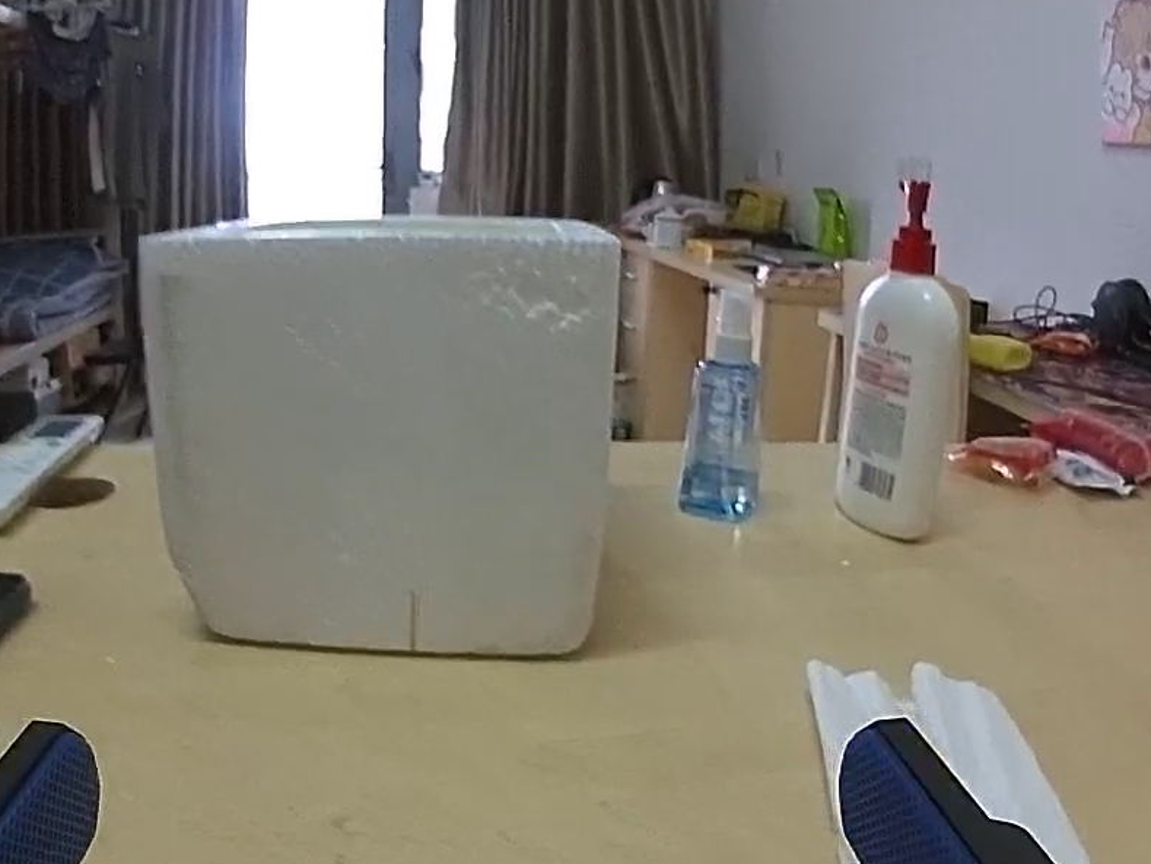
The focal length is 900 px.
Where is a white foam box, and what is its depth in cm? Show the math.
Pixel: (382, 413)
Edge pixels: (155, 428), (608, 440)
Size in pixels = sqrt((608 - 155)^2 + (440 - 428)^2) = 453 px
Real size ≈ 16.9 cm
Depth = focal length * real size / size in pixels = 900 * 16.9 / 453 = 33.6 cm
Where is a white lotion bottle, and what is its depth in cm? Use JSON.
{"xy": [900, 380], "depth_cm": 44.4}
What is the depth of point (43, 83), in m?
2.498
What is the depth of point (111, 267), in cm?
330.7
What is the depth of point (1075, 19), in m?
1.284
